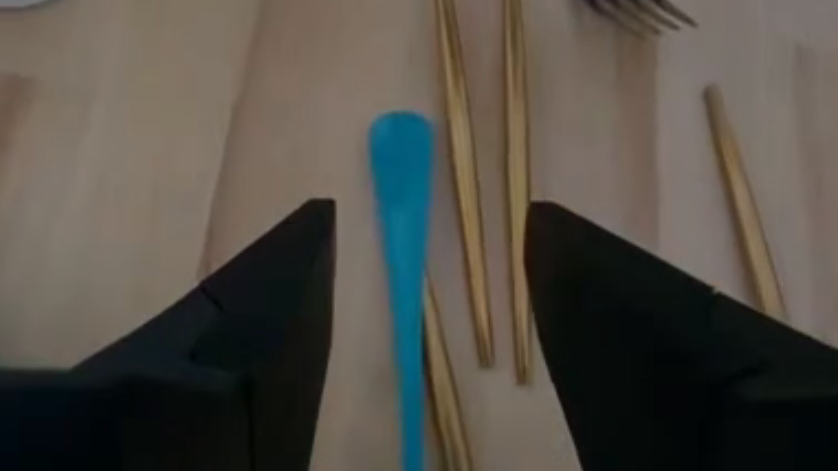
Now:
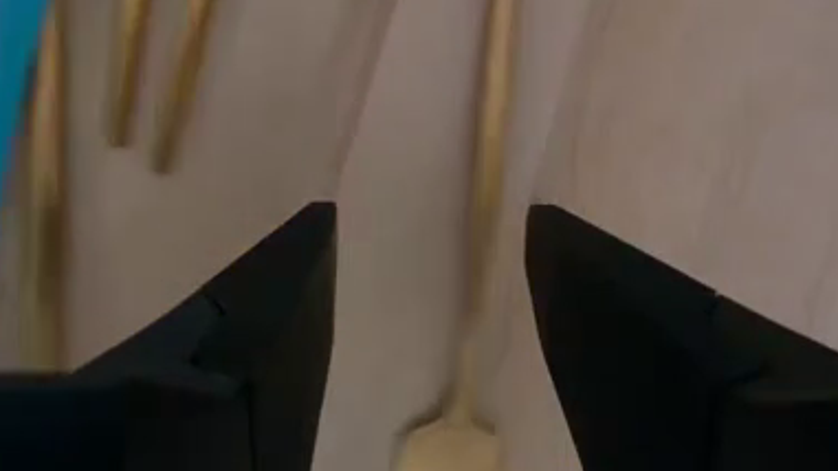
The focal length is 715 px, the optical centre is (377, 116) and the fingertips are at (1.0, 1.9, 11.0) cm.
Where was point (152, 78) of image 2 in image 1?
[499, 310]
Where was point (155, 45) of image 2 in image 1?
[494, 282]
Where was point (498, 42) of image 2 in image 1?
[748, 231]
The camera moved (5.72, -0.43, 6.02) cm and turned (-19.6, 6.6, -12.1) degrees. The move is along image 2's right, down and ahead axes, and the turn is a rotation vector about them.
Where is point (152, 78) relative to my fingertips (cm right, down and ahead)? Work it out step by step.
Same point in image 1: (499, 310)
Lens distortion: small
With the camera's turn undone = (499, 310) rotated by (19.6, -6.6, 12.1) degrees = (397, 73)
Shift in x = 397 − 152 = 245 px
Pixels from centre = 397 − 377 = 20 px
Depth = (focal length × move right − pixels from centre × move ahead) ÷ shift = (715 × 5.72 − 20 × 6.02) ÷ 245 = (4089.8 − 120.4) ÷ 245 = 3969.4 ÷ 245 = 16.2 cm
Right of the camera = (x − centre x) × depth ÷ focal length = (152 − 377) × 16.2 ÷ 715 = -5.1 cm
Down from the camera = (y − centre y) × depth ÷ focal length = (78 − 116) × 16.2 ÷ 715 = -0.9 cm
Offset = (right, down, depth) − fingertips = (-5.1, -0.9, 16.2) − (1.0, 1.9, 11.0) = (-6.1, -2.8, 5.2) cm
Would the fingertips close on that exact spot? no
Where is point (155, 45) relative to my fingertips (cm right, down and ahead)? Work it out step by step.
Same point in image 1: (494, 282)
Lens distortion: small
With the camera's turn undone = (494, 282) rotated by (19.6, -6.6, 12.1) degrees = (398, 47)
Shift in x = 398 − 155 = 243 px
Pixels from centre = 398 − 377 = 21 px
Depth = (focal length × move right − pixels from centre × move ahead) ÷ shift = (715 × 5.72 − 21 × 6.02) ÷ 243 = (4089.8 − 126.42) ÷ 243 = 3963.38 ÷ 243 = 16.3 cm
Right of the camera = (x − centre x) × depth ÷ focal length = (155 − 377) × 16.3 ÷ 715 = -5.1 cm
Down from the camera = (y − centre y) × depth ÷ focal length = (45 − 116) × 16.3 ÷ 715 = -1.6 cm
Offset = (right, down, depth) − fingertips = (-5.1, -1.6, 16.3) − (1.0, 1.9, 11.0) = (-6.1, -3.5, 5.3) cm
Would the fingertips close on that exact spot? no
